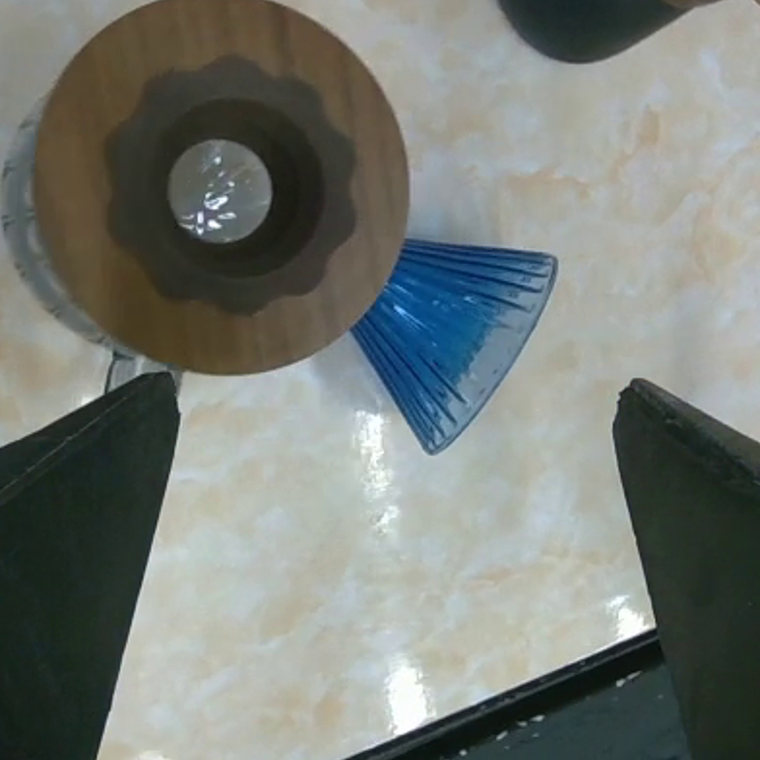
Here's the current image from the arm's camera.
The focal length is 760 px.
how far forward along the gripper's pointing direction is the round wooden collar @ x=192, y=68 relative to the finger tips

about 3.4 in

State whether the round wooden collar @ x=192, y=68 appears left or right of the gripper.

left

